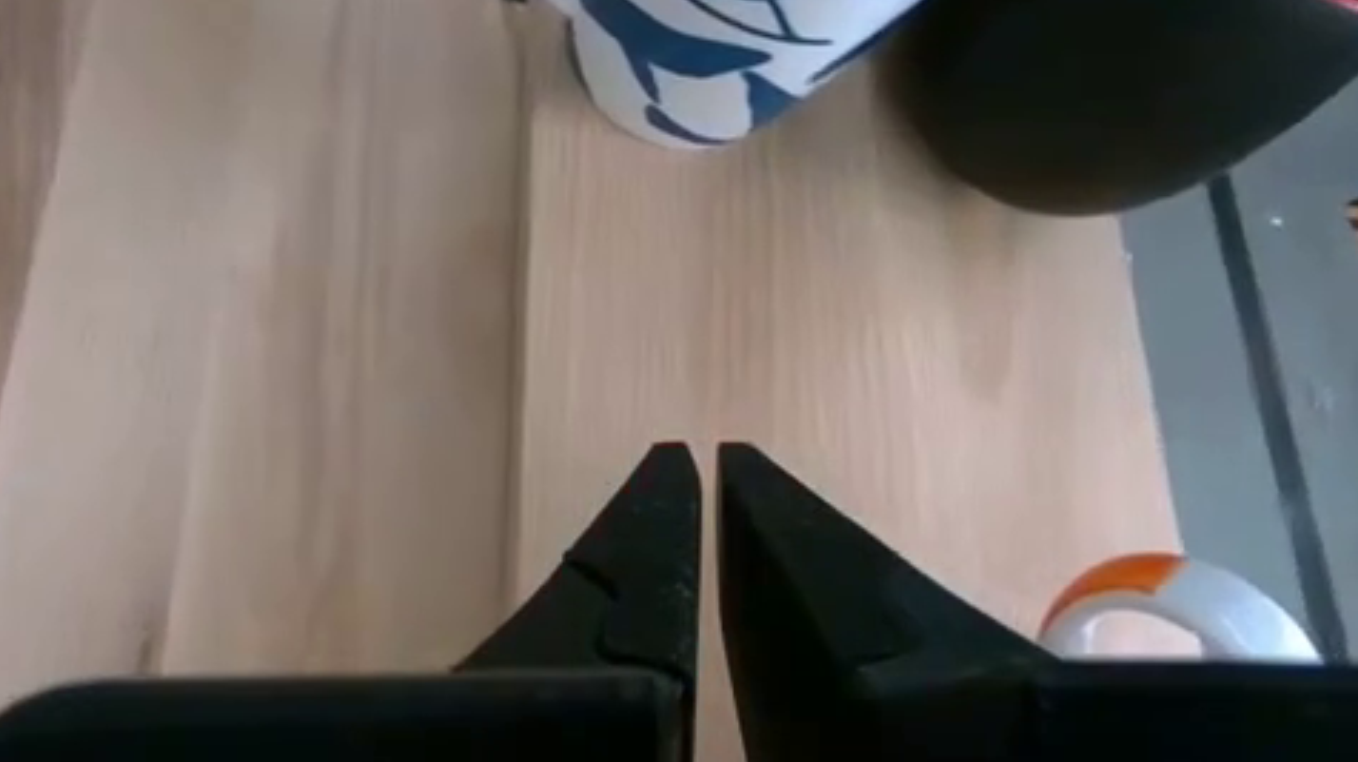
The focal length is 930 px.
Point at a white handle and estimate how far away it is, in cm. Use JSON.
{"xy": [1173, 589], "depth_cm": 16.2}
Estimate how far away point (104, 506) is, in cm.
22.0
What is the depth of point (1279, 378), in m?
1.543
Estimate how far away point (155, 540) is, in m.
0.222
